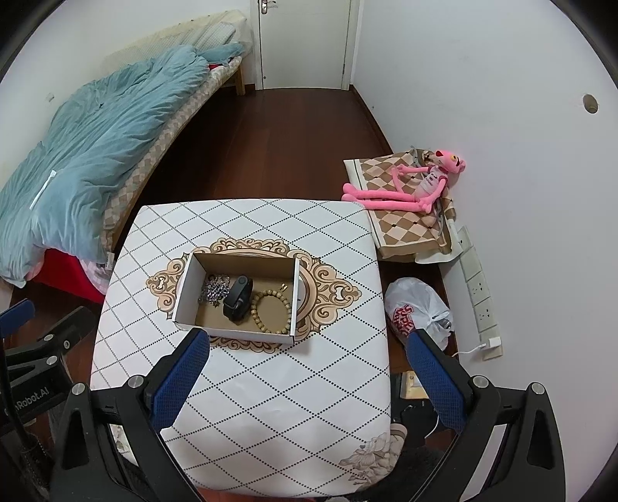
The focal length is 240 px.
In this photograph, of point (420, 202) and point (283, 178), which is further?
point (283, 178)

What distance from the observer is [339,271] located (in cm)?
42.9

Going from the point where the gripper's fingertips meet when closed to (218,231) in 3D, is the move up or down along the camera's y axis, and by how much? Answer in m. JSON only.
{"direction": "up", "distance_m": 0.100}

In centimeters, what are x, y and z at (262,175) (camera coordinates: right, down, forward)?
(-23.7, -46.4, 120.1)

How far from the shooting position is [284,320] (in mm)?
379

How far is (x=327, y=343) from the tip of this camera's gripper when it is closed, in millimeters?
255

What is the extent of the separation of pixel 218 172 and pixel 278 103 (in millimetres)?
1018

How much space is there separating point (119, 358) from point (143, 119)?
0.77m

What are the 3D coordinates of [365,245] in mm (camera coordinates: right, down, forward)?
(115, -35, 458)

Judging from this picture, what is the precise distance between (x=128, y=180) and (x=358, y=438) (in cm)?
87.4

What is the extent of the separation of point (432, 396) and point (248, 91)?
2.60m

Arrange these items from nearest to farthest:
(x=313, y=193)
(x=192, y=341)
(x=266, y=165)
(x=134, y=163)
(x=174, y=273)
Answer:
(x=192, y=341) < (x=174, y=273) < (x=134, y=163) < (x=313, y=193) < (x=266, y=165)

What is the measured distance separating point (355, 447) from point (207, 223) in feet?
1.66

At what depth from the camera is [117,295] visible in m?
0.38

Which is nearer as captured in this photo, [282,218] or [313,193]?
[282,218]

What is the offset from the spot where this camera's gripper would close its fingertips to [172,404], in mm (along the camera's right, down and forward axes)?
(-52, 17, -62)

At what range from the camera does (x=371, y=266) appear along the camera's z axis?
43.6 cm

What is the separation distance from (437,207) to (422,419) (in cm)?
76.8

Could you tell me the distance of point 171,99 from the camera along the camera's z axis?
0.69m

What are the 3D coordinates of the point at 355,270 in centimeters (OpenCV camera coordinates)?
(8.7, 1.5, 43.0)

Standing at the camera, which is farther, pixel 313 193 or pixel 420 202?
pixel 313 193

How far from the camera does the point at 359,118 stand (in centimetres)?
160.2

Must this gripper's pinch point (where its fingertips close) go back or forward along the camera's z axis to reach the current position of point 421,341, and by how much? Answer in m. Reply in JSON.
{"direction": "back", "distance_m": 0.035}

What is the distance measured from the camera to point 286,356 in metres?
0.35

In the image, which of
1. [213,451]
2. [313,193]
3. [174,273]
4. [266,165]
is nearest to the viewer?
[213,451]

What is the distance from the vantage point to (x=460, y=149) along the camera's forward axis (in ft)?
2.06

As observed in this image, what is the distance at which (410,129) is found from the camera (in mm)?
976
